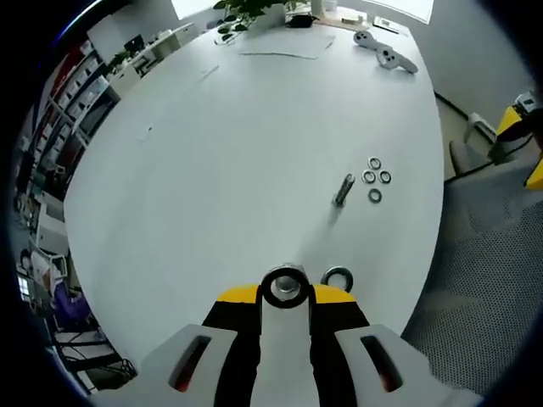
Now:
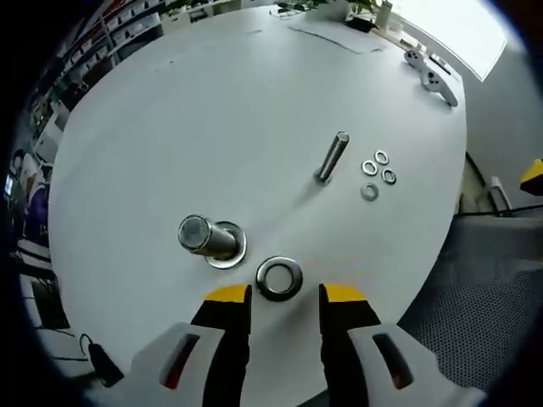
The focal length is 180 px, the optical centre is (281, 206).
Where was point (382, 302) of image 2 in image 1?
[410, 270]
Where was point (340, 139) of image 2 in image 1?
[349, 181]
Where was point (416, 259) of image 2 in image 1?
[424, 229]
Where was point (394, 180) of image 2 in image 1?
[389, 178]
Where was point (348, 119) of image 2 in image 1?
[336, 139]
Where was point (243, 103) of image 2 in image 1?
[246, 158]
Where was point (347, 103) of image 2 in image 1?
[329, 122]
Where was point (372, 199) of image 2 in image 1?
[378, 201]
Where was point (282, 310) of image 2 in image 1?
hidden
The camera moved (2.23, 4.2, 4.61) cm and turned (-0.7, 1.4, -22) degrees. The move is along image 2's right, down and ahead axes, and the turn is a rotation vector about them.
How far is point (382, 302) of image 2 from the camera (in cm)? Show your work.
Match in image 1: (410, 270)
Lens distortion: too large to triangulate
Estimated depth ≈ 12.8 cm
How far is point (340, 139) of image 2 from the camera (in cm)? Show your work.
Match in image 1: (349, 181)
Lens distortion: too large to triangulate
Estimated depth ≈ 10.4 cm
